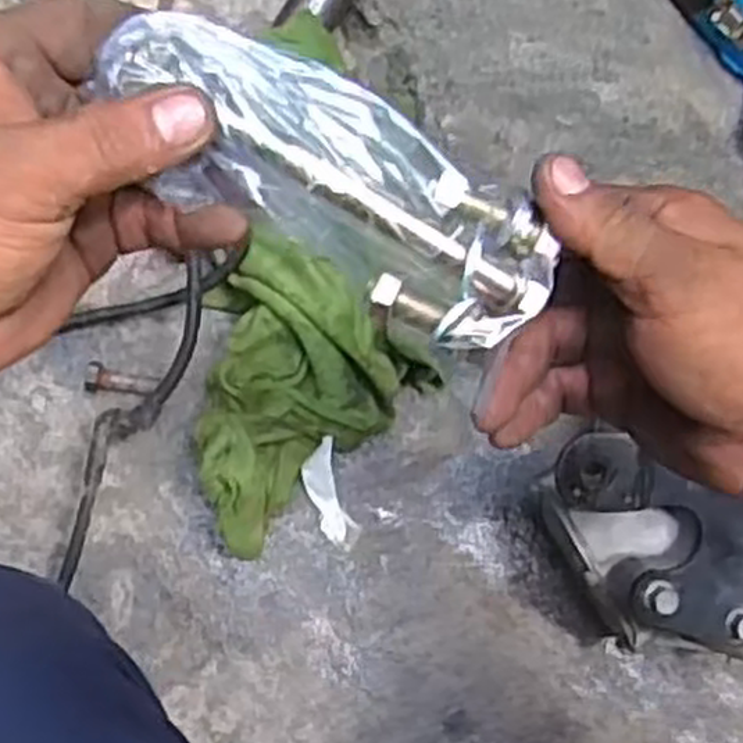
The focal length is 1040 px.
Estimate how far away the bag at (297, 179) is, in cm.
32.9
